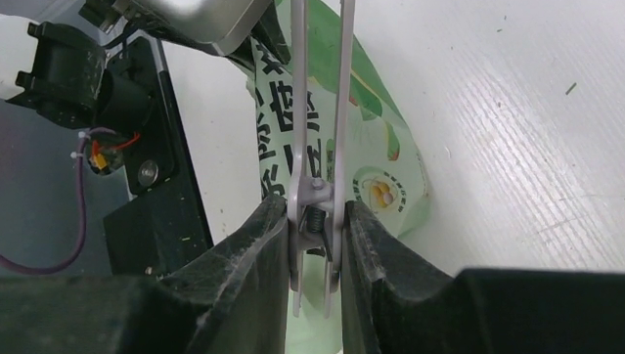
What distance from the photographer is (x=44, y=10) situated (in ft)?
2.178

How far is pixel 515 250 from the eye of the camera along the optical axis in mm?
307

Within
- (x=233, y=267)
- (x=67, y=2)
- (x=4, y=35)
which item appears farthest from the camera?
(x=67, y=2)

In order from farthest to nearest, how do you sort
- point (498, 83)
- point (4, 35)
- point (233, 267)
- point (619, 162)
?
1. point (4, 35)
2. point (498, 83)
3. point (619, 162)
4. point (233, 267)

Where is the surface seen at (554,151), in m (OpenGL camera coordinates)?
(0.180, 0.019, -0.306)

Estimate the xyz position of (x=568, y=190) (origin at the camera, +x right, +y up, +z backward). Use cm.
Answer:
(18.5, -1.0, -29.8)

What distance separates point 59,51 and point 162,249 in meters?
0.219

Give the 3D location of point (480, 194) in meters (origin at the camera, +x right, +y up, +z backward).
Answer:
(0.131, -0.013, -0.325)

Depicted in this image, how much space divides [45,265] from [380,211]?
1.595 feet

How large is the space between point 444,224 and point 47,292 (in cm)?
32.6

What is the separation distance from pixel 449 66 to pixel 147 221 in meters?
0.355

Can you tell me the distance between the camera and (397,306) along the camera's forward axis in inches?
2.25

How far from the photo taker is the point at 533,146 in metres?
0.313

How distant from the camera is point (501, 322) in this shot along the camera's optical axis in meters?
0.033

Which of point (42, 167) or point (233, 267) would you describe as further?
point (42, 167)

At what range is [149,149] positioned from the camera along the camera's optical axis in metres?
0.487

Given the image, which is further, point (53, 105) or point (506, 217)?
point (53, 105)

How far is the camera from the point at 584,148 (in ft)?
0.976

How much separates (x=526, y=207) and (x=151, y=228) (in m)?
0.375

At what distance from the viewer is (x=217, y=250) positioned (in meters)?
0.097

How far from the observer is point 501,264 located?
310mm

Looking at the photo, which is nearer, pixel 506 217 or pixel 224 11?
pixel 224 11

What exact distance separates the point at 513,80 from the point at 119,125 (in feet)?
1.322
